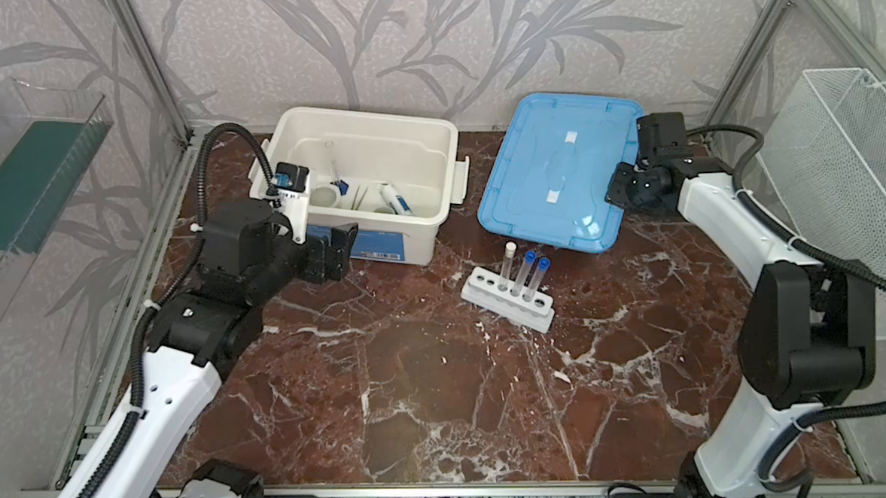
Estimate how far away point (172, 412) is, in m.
0.47
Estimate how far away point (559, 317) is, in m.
0.96
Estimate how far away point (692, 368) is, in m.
0.91
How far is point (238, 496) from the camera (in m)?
0.64
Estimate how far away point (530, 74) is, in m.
1.19
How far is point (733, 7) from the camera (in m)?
1.06
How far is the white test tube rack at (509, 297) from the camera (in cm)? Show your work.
Edge pixels: (463, 278), (555, 316)
True size ≈ 16.5 cm
Size in pixels = √((555 - 463)² + (316 - 278)²) = 100 px
Focal length ≈ 550 px
Depth = focal length · true size / size in pixels = 550 · 16.5 / 100 = 90.8 cm
